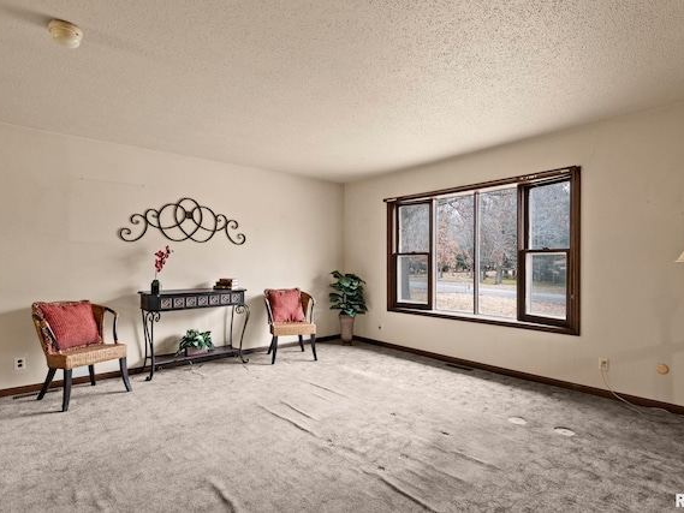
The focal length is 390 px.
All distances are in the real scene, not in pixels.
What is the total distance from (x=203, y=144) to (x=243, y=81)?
1.67 m

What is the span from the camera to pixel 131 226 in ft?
14.0

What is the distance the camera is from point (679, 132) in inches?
118

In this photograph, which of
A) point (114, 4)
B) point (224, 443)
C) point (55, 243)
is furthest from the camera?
point (55, 243)

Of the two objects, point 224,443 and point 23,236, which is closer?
point 224,443

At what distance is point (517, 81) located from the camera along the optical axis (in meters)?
2.68

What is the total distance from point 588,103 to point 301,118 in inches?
91.2

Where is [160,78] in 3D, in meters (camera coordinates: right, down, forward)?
(-1.25, -1.22, 2.72)

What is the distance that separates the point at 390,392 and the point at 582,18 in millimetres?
3016

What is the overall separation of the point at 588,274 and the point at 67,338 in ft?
15.2

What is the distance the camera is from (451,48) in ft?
7.49

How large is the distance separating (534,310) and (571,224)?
960 millimetres

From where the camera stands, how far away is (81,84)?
2.82 meters

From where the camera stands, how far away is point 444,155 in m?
4.55

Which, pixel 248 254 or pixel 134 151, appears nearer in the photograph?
pixel 134 151

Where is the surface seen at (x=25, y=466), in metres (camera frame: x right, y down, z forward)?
(-1.81, 1.21, 2.28)

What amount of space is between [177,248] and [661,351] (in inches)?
188

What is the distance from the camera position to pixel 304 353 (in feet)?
16.5

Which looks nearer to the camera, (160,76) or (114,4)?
(114,4)

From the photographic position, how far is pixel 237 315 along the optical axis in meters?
5.02

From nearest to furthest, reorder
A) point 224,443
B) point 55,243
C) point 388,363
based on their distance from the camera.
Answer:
1. point 224,443
2. point 55,243
3. point 388,363

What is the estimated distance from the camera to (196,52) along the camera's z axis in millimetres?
2373

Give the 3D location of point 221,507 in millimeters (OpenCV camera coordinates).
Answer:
(-572, 1197, 1878)
